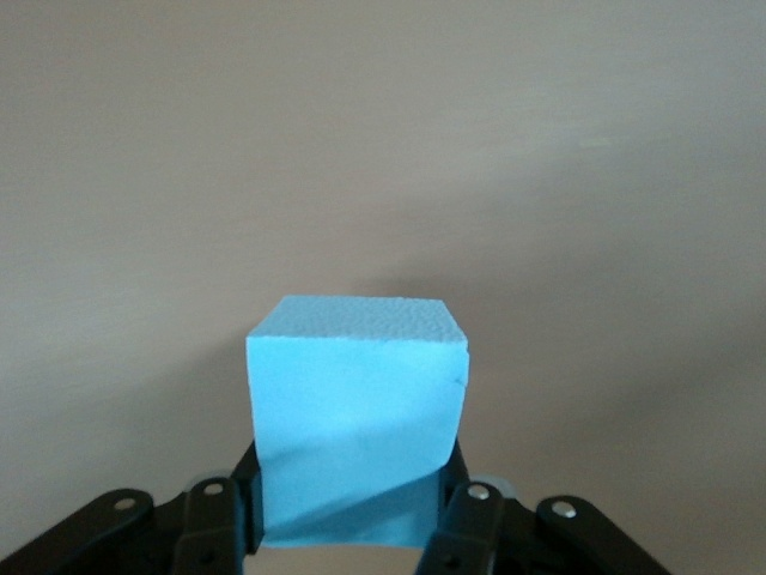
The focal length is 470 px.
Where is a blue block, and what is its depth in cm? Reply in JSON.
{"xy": [357, 377], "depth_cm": 11.2}
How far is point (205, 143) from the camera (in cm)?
23.6
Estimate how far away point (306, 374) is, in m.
0.111
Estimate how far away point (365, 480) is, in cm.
11.9
